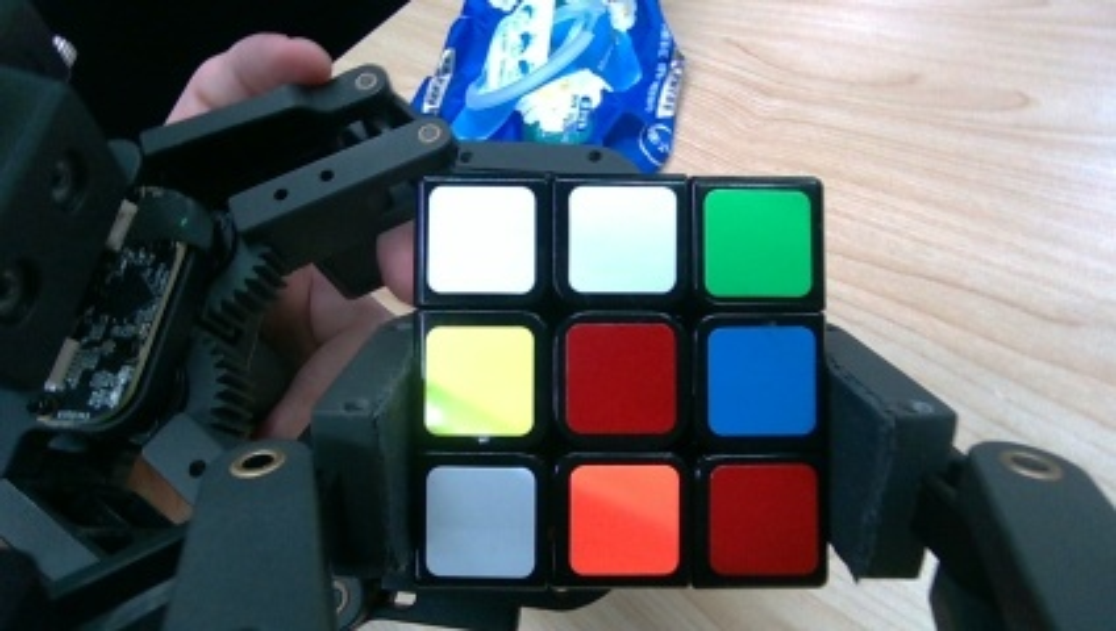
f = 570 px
Input: Cutting away the image from the top down, is the wipe gone before the colour cube near 617,440?
1. no
2. yes
Output: 2
Input: With view-space z negative in front of the camera, would the wipe or the colour cube near 617,440 have a z of greater magnitude? Select the colour cube near 617,440 or the wipe.
1. the wipe
2. the colour cube
Output: 1
